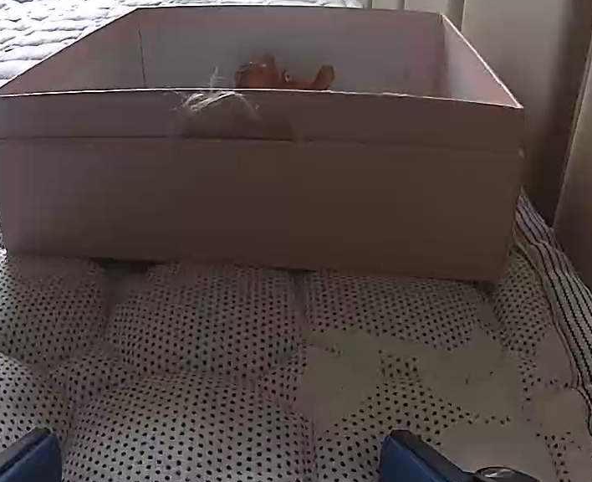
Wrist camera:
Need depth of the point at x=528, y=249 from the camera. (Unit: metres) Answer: Approximately 0.250m.
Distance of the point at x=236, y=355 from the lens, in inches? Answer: Close to 7.7in.
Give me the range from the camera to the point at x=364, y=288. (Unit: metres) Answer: The camera is 0.225m from the point at x=364, y=288.
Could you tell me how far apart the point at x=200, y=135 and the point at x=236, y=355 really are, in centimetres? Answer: Just about 7.5cm.
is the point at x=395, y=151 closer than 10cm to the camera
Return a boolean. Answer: False
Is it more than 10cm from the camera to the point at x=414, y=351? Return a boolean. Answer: True
